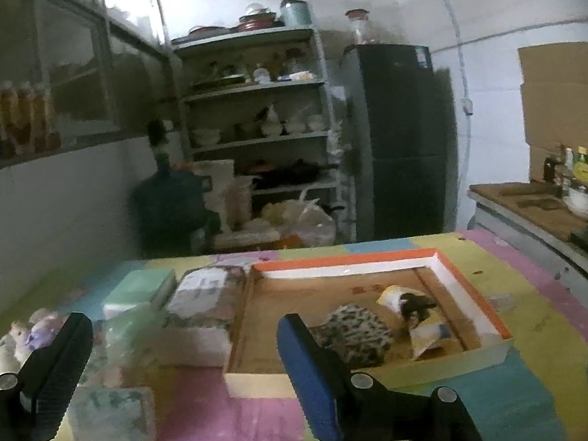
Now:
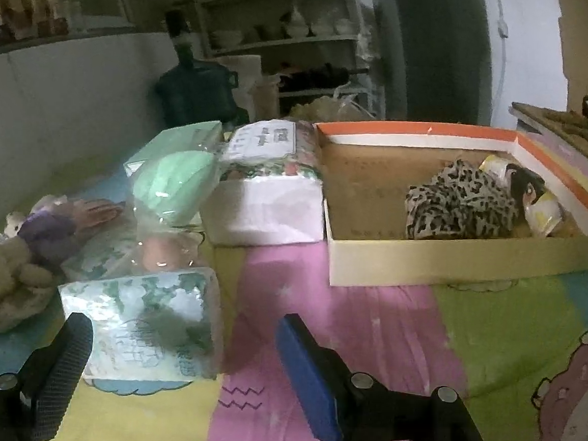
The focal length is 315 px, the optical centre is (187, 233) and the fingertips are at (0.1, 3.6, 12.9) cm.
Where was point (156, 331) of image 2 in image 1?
[115, 420]
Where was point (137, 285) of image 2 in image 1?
[106, 394]
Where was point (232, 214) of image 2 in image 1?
[171, 348]
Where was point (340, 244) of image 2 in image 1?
[232, 375]
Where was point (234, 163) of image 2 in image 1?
[173, 314]
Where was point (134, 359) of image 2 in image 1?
[104, 433]
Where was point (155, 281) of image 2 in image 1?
[115, 393]
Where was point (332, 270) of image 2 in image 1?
[229, 389]
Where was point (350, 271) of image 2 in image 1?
[241, 390]
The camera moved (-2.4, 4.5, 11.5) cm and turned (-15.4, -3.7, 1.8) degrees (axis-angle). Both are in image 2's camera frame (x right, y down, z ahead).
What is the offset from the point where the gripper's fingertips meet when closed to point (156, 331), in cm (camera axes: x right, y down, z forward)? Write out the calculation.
In image 1: (115, 420)
Lens distortion: too large to triangulate
Depth by eye: about 13.3 cm
Right of the camera: about -1.4 cm
Down from the camera: about 4.3 cm
From the fingertips = (right, down, depth) - fingertips = (-1.4, 4.3, 13.3) - (0.1, 3.6, 12.9) = (-1.5, 0.7, 0.4) cm
Between the fingers? yes
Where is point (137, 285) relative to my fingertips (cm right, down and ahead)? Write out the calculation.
In image 1: (106, 394)
Lens distortion: too large to triangulate
Depth by eye: about 13.7 cm
Right of the camera = (x - centre x) * depth / focal length = (137 - 187) * 13.7 / 315 = -2.2 cm
Down from the camera = (y - centre y) * depth / focal length = (285 - 233) * 13.7 / 315 = 2.3 cm
From the fingertips = (right, down, depth) - fingertips = (-2.2, 2.3, 13.7) - (0.1, 3.6, 12.9) = (-2.3, -1.3, 0.8) cm
Between the fingers? maybe
